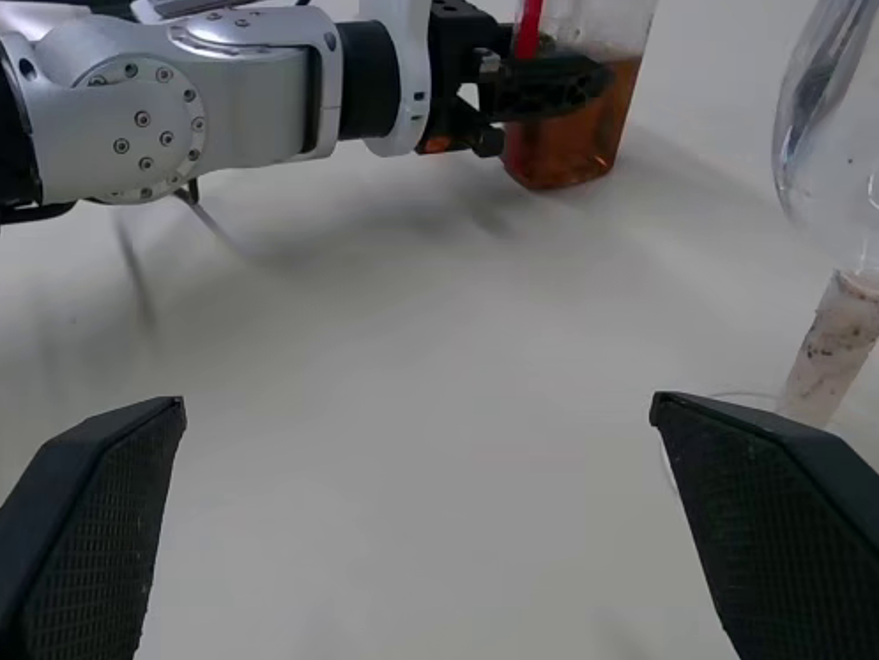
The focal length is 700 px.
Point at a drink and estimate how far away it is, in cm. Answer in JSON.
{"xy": [566, 124], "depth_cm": 34.5}
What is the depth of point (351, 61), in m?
0.290
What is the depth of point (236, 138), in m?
0.285
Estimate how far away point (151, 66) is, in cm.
25.0
